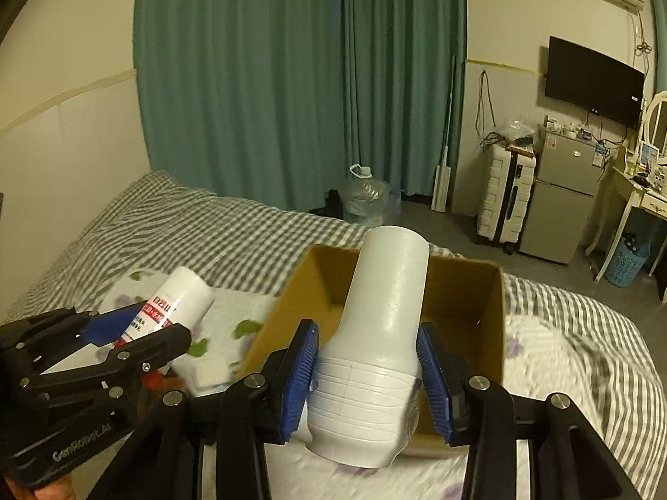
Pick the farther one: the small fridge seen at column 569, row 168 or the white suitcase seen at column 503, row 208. the white suitcase
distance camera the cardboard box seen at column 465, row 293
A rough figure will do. 31 cm
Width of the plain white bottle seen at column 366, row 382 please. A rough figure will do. 3 cm
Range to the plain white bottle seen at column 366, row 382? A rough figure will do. 9 cm
